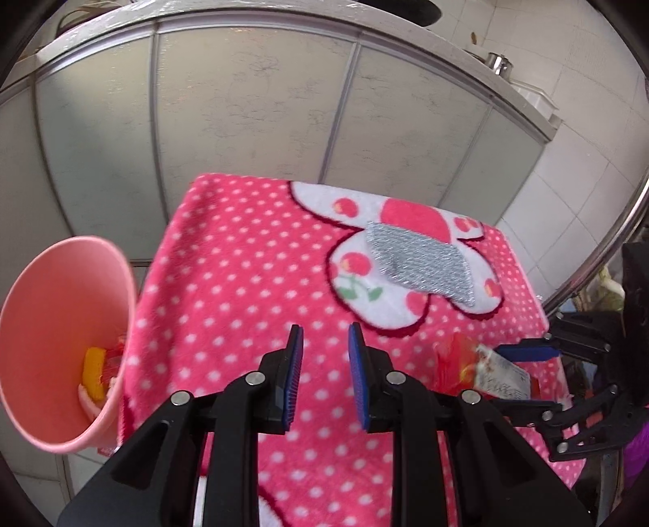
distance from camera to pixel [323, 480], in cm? 11.3
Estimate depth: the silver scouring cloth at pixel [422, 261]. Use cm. 25.0
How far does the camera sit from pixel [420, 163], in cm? 57.3
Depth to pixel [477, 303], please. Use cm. 23.9
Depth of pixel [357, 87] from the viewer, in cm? 40.3
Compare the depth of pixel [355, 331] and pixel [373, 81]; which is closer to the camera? pixel [355, 331]
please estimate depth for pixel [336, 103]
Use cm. 42.8
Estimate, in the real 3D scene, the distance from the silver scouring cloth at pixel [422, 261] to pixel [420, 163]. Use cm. 44.1
